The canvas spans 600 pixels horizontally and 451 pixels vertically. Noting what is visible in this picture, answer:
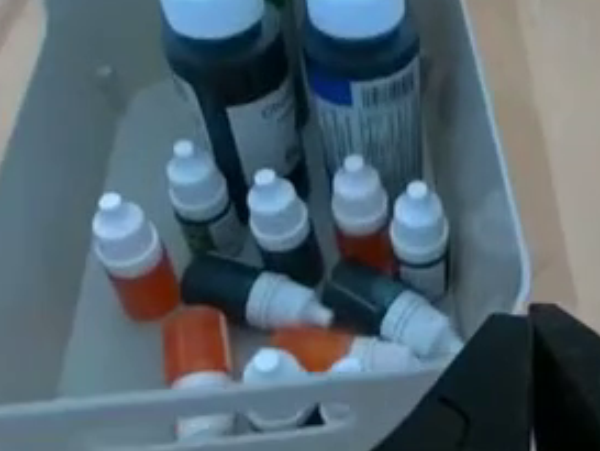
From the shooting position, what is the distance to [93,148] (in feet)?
0.919

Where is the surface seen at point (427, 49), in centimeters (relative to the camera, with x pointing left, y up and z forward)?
(-4.6, 6.3, 25.0)

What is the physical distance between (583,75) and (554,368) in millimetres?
251

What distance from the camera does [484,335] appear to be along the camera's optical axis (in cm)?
8.9

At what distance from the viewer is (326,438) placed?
16.9cm

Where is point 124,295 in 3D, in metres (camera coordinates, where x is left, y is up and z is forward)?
(0.051, -0.021, 0.234)

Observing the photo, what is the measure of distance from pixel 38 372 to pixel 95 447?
0.206ft

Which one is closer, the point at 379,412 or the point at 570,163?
the point at 379,412

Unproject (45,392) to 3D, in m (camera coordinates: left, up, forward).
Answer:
(0.071, -0.048, 0.228)

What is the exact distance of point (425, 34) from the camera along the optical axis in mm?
251

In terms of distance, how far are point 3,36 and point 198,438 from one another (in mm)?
250

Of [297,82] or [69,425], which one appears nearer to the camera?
[69,425]

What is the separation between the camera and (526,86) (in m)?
0.295

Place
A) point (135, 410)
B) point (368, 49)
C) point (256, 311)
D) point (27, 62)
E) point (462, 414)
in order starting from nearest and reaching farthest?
point (462, 414) → point (135, 410) → point (368, 49) → point (256, 311) → point (27, 62)

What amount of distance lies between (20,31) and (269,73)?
0.604ft

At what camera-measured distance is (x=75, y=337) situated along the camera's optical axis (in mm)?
246

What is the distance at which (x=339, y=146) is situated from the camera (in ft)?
0.748

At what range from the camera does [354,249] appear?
0.738ft

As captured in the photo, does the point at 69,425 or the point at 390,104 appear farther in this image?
the point at 390,104

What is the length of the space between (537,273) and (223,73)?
0.402ft

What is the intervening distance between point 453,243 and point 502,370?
151mm

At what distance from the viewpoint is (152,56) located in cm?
31.1

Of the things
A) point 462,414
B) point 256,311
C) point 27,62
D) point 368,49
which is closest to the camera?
point 462,414
